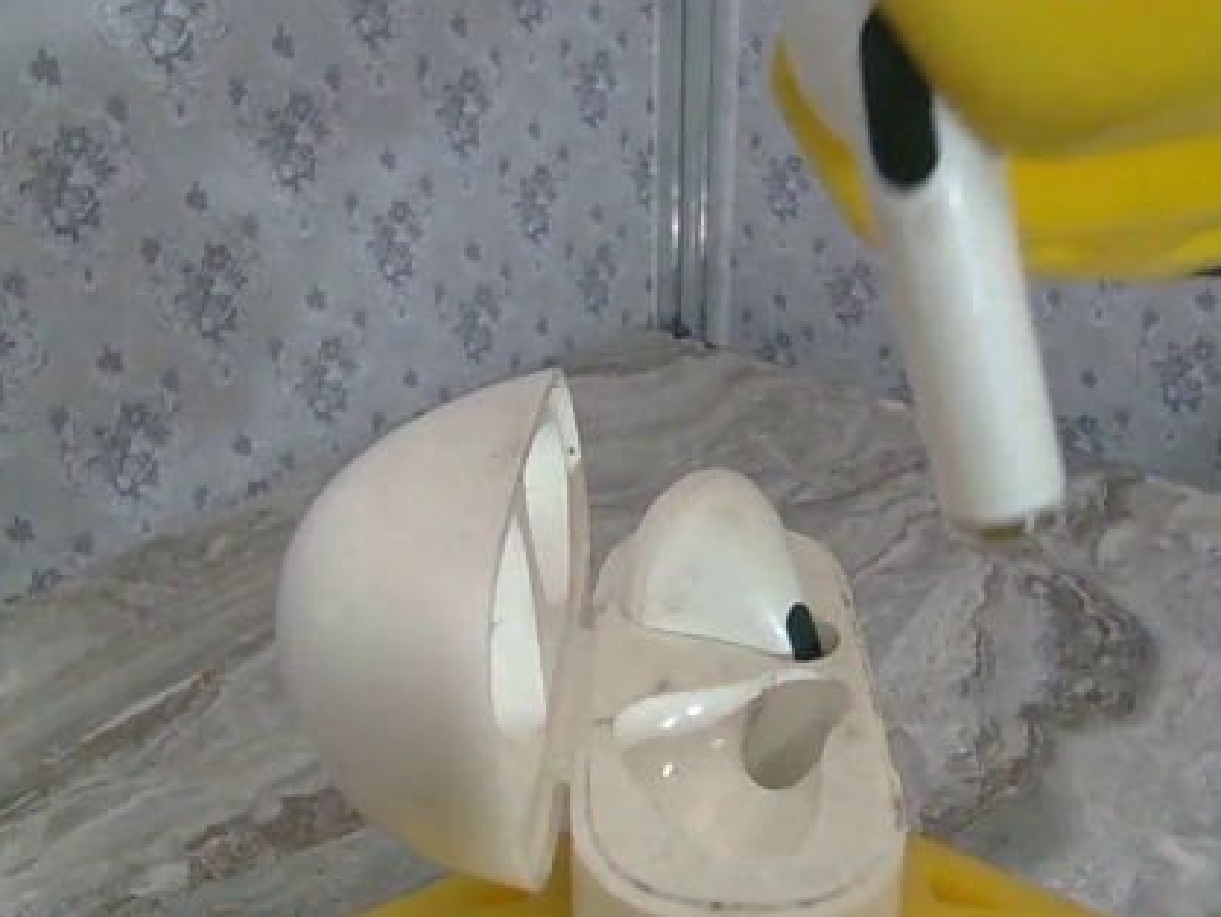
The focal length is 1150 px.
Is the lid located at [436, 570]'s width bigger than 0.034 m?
no
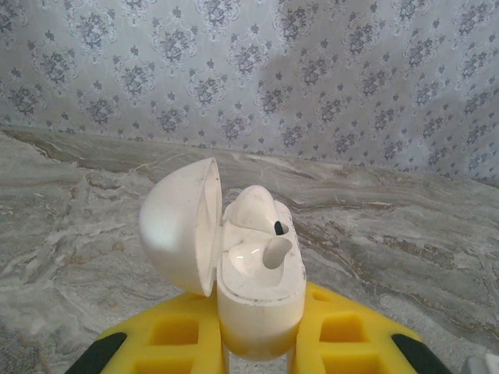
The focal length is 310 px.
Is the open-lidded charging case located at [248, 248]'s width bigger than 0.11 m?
no
